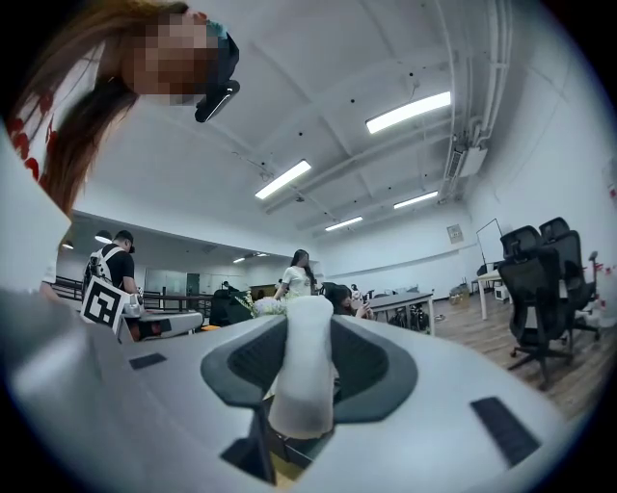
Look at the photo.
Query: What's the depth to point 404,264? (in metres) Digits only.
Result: 4.24
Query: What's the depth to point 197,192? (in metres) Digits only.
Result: 2.75
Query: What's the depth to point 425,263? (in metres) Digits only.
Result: 3.85
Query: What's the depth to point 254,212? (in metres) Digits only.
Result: 3.98
